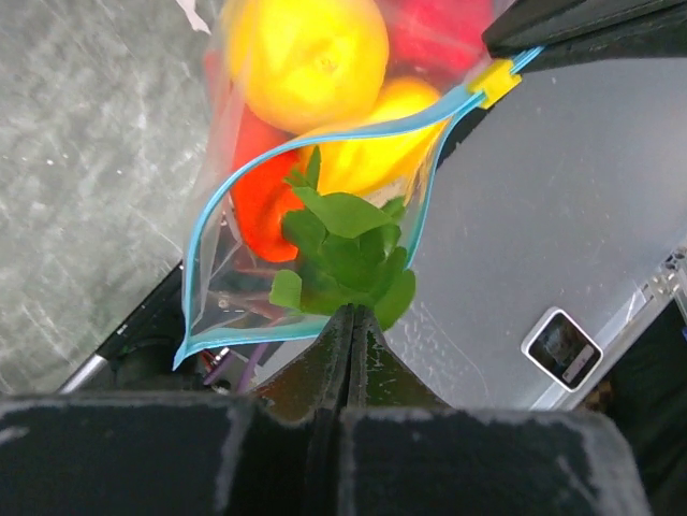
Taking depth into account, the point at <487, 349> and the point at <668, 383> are 56 centimetres apart.
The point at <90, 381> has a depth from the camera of 40 centimetres.
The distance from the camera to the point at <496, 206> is 50 centimetres.
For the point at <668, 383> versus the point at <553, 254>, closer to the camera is the point at <553, 254>.
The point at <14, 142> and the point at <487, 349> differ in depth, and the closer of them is the point at <14, 142>.
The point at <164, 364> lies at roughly 38 centimetres from the camera.
